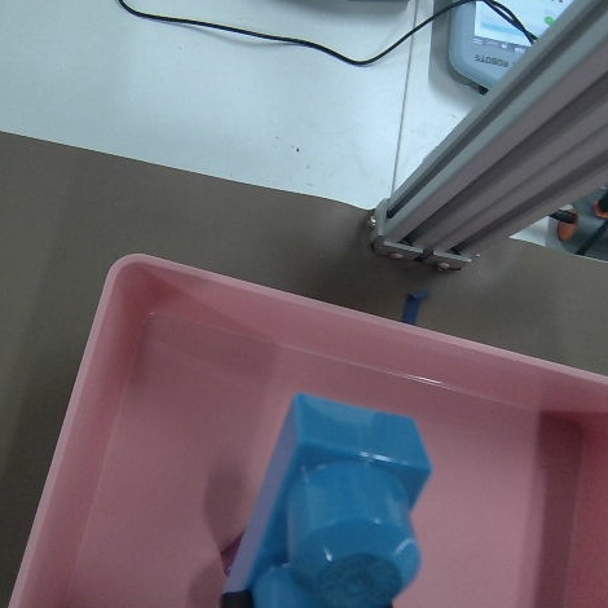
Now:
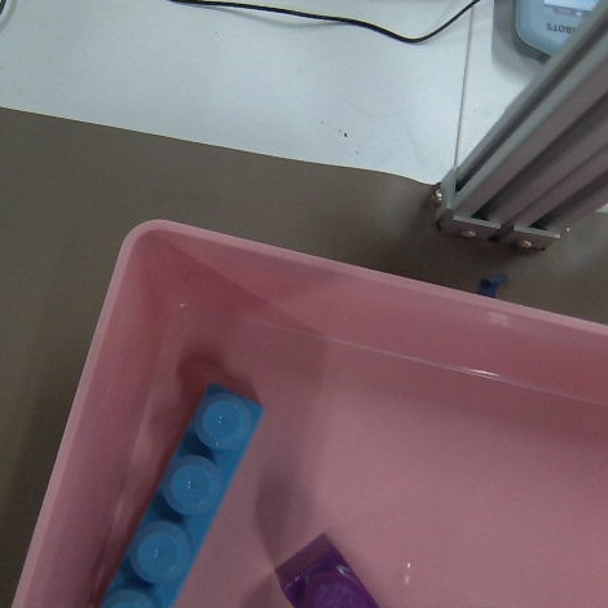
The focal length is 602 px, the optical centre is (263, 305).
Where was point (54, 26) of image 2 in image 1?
[27, 36]
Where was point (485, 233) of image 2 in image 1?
[411, 256]
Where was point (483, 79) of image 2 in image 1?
[420, 101]
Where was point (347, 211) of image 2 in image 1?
[295, 232]
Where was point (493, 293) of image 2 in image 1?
[417, 308]
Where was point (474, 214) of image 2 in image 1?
[401, 239]
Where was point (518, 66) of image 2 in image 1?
[451, 91]
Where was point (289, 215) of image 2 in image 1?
[245, 235]
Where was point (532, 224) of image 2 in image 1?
[450, 249]
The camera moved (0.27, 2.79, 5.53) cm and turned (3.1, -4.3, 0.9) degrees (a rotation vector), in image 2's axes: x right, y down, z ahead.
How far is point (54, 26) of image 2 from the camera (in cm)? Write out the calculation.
Same point in image 1: (27, 36)
Lens distortion: small
With the camera's turn undone = (27, 36) rotated by (-3.1, 4.3, -0.9) degrees = (78, 84)
Shift in y = 84 - 26 = 58 px
Pixels from centre = 84 - 305 = -221 px
Depth = (focal length × move down - pixels from centre × move ahead) / shift = (602 × 2.79 - (-221) × 5.53) / 58 = (1679.58 - (-1222.13)) / 58 = 2901.71 / 58 = 50.0 cm
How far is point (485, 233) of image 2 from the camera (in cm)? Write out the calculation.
Same point in image 1: (411, 256)
Lens distortion: small
With the camera's turn undone = (411, 256) rotated by (-3.1, 4.3, -0.9) degrees = (459, 285)
Shift in y = 285 - 233 = 52 px
Pixels from centre = 285 - 305 = -20 px
Depth = (focal length × move down - pixels from centre × move ahead) / shift = (602 × 2.79 - (-20) × 5.53) / 52 = (1679.58 - (-110.6)) / 52 = 1790.18 / 52 = 34.4 cm
